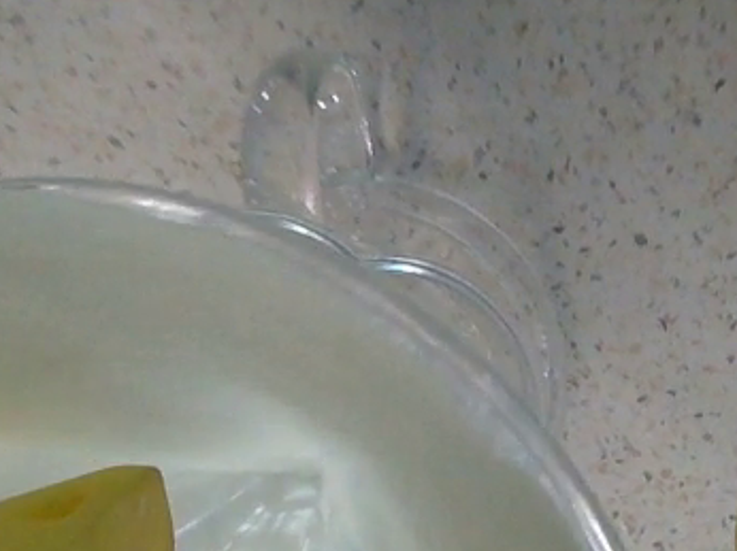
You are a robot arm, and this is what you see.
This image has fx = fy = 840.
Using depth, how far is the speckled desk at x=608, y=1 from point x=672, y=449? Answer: Just about 128 millimetres.
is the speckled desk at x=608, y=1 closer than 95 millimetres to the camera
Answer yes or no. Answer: no
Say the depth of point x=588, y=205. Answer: Point x=588, y=205 sits about 230 millimetres away.
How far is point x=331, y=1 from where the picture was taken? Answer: 235 millimetres.
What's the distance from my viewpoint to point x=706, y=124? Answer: That's 222 millimetres.
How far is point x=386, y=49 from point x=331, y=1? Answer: The distance is about 21 millimetres.
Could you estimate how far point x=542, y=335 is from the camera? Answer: About 236 millimetres.
